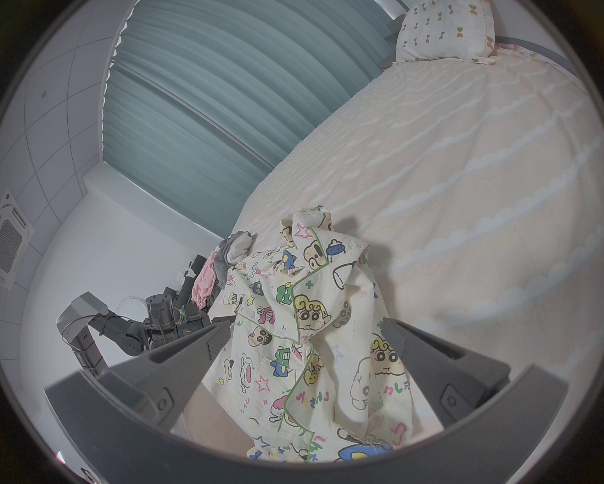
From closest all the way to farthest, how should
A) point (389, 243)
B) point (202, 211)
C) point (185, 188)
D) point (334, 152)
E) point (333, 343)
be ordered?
point (333, 343) < point (389, 243) < point (334, 152) < point (185, 188) < point (202, 211)

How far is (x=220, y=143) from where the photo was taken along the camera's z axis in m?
1.385

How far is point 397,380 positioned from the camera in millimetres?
102

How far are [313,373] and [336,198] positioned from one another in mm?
306

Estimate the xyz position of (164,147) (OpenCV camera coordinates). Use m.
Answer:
(-1.597, -1.103, 1.367)

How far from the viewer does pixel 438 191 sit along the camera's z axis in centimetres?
16.3

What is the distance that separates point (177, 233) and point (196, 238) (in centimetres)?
31.6

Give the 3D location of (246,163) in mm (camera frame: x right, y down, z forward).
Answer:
(-574, -830, 1561)

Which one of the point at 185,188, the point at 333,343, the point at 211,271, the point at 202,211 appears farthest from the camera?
the point at 202,211

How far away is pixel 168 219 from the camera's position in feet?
6.743

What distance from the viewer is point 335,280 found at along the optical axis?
0.514 feet

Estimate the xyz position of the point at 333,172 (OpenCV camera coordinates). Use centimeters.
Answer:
(8.4, -18.5, 40.6)

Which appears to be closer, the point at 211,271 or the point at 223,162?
the point at 211,271

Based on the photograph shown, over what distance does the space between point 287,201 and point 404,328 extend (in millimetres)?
557

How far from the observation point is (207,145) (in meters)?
1.395

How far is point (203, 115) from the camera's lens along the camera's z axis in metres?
1.142

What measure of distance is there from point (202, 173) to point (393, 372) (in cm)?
222.4

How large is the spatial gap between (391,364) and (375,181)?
0.272m

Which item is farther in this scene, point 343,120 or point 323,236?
point 343,120

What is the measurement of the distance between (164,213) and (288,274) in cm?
275.7

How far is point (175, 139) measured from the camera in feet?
4.281

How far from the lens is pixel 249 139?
1.354 meters

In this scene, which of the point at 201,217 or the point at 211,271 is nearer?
the point at 211,271
